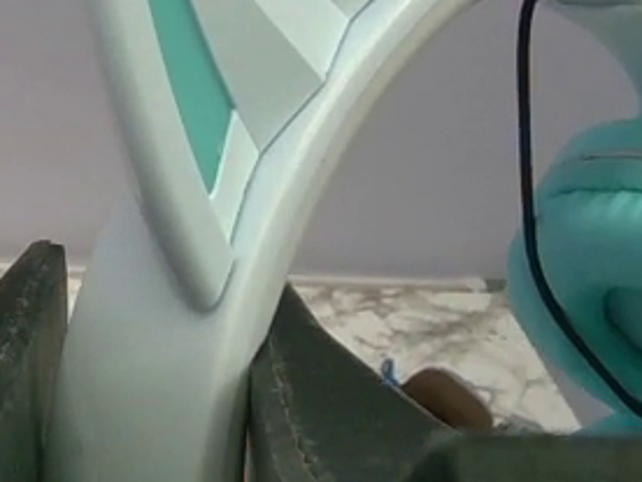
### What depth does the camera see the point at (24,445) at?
It's roughly 9 cm from the lens.

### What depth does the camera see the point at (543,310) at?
It's roughly 23 cm from the lens.

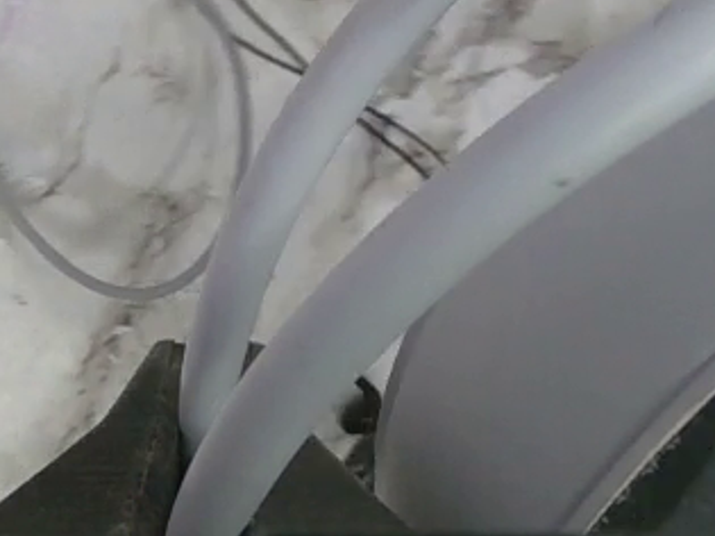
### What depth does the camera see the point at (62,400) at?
It's roughly 32 cm from the lens.

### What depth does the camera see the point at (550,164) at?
It's roughly 7 cm from the lens.

